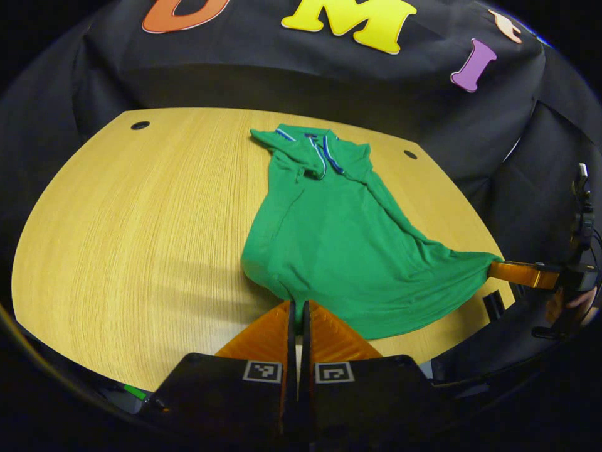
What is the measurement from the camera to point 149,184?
0.28 m

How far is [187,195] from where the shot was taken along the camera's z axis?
28.9 centimetres

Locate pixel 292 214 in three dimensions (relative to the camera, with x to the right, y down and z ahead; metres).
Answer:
(-0.014, -0.021, 0.320)

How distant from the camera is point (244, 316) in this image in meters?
0.20

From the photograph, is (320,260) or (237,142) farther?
(237,142)

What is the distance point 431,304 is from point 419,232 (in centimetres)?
15.9

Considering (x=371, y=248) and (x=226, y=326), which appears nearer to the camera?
(x=226, y=326)

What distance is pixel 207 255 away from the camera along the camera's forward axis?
0.24 metres

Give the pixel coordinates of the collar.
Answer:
[318,145]

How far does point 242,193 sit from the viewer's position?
32.1cm

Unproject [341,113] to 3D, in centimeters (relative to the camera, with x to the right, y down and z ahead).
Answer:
(13.1, -40.9, 54.4)

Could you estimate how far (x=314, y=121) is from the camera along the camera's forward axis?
1.762 ft

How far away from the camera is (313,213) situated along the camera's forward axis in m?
0.33

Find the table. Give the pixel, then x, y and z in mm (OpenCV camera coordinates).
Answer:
(135, 238), at (-236, 19, 215)

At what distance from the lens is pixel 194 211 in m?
0.27

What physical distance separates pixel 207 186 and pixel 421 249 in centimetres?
40.4

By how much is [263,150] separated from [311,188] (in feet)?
0.49

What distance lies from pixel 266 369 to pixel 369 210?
1.147ft

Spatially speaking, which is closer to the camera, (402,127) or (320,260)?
(320,260)
